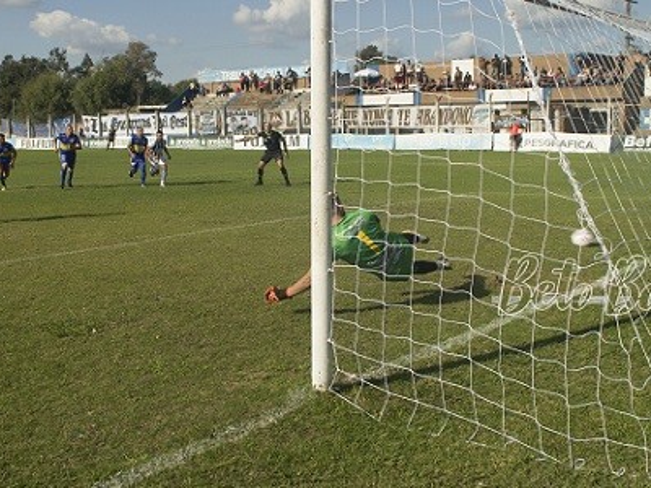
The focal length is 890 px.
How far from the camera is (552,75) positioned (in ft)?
19.5

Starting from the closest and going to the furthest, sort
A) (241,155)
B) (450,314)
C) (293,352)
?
(293,352) → (450,314) → (241,155)

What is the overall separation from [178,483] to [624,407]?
2482 mm

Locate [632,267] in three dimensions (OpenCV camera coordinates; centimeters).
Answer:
(317, 24, 929)

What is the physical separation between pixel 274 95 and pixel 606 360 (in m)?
38.9

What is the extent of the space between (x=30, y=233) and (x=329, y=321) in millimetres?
9000

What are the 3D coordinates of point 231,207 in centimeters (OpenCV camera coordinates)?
(-175, -69, 1653)

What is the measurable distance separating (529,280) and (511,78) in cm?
380

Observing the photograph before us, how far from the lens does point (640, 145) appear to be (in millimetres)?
11622

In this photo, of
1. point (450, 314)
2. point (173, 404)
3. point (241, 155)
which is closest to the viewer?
point (173, 404)

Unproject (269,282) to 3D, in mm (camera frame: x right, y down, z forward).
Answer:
(-555, 377, 8728)

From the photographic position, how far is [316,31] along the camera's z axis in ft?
16.2

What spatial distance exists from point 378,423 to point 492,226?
873 cm

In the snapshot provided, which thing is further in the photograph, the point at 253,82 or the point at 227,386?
the point at 253,82

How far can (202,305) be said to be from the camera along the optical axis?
764cm

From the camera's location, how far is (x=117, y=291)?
325 inches

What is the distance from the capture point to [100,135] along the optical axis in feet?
191

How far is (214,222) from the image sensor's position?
46.7ft

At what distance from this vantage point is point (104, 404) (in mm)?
4949

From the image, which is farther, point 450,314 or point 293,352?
point 450,314

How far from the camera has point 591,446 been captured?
433 centimetres

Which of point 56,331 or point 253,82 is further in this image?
point 253,82

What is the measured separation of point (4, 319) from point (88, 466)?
11.1 feet
